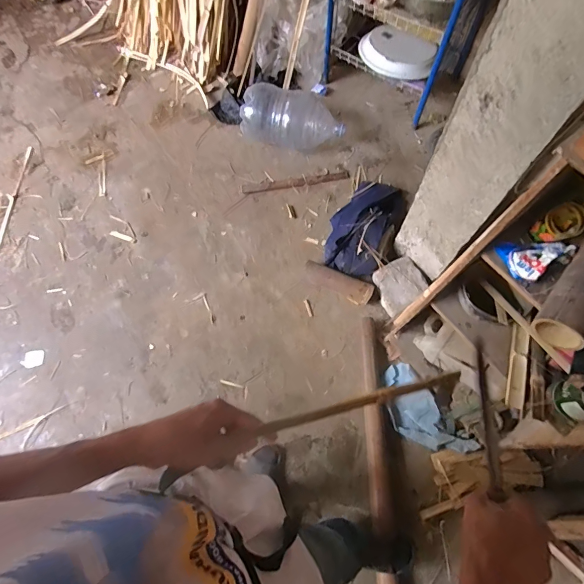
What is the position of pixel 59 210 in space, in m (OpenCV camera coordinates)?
(-1.038, -0.366, 1.703)

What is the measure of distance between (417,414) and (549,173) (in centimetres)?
98.5

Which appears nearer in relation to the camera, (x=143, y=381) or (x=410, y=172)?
(x=143, y=381)

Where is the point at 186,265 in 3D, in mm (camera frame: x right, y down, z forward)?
(-445, -110, 1602)

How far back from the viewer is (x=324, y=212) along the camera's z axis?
1.707 metres

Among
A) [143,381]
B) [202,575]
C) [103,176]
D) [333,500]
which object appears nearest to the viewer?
[202,575]

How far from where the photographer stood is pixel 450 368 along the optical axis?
4.093 feet

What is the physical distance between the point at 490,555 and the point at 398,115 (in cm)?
185.5

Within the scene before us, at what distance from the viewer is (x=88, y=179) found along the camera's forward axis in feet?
5.942

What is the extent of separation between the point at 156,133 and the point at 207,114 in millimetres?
263

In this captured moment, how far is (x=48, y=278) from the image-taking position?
1603 mm

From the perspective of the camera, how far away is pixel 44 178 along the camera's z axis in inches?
71.93

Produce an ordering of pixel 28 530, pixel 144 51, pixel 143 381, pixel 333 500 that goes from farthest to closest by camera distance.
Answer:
pixel 144 51 → pixel 143 381 → pixel 333 500 → pixel 28 530

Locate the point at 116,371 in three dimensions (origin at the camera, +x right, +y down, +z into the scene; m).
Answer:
(-0.653, 0.297, 1.418)

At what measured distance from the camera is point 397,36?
1.714 meters

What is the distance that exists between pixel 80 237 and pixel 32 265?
0.723 ft

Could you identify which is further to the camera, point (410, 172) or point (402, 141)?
point (402, 141)

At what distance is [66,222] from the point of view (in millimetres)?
1692

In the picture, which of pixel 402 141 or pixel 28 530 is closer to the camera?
pixel 28 530

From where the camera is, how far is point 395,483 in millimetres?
1315

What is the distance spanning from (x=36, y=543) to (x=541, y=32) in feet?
3.227

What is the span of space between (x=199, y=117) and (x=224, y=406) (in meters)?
1.791

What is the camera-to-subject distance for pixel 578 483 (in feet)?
4.394
